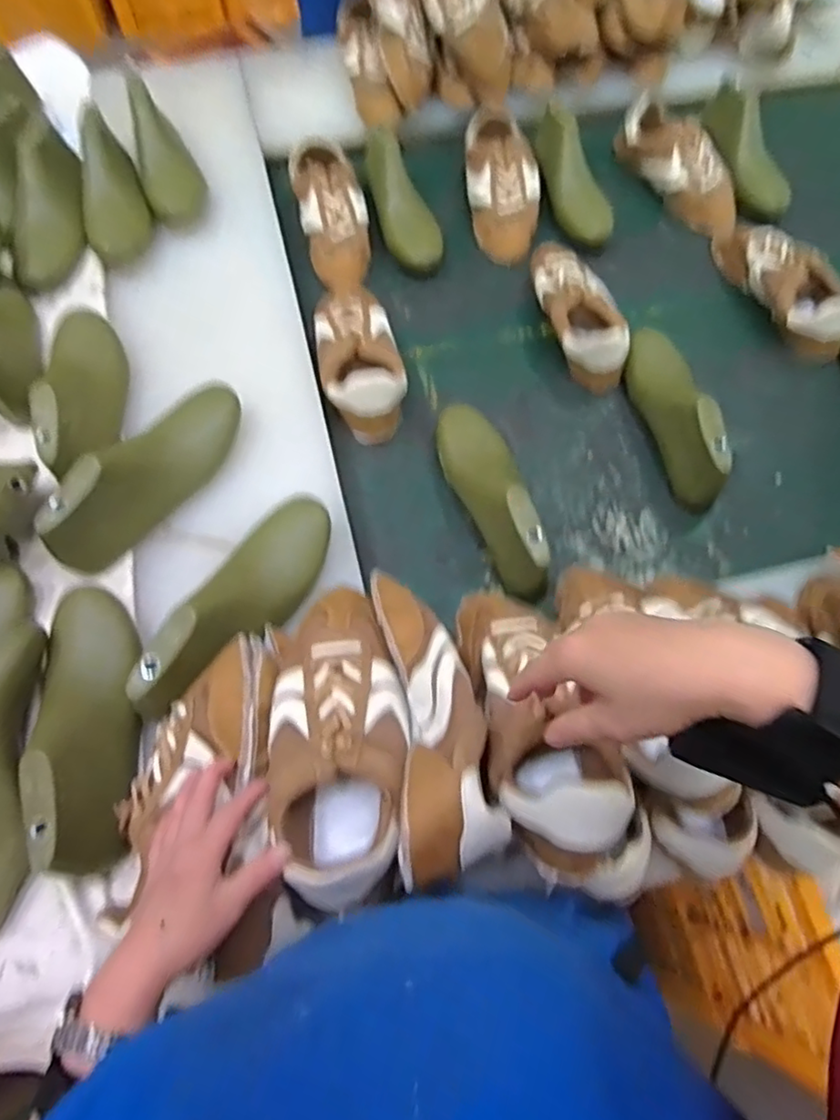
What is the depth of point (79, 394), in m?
0.632
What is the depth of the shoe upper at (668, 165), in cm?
93.7
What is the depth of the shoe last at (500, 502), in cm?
68.2
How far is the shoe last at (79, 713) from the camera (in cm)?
52.6
